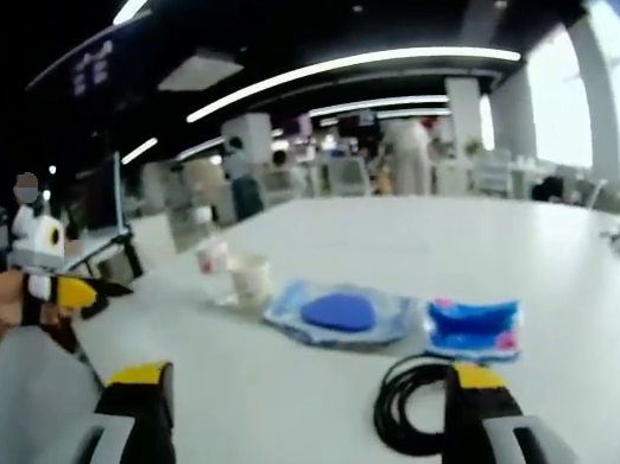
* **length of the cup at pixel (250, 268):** 3.5 inches
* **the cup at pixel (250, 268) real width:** 2.3 inches
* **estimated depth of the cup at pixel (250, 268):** 14.9 inches
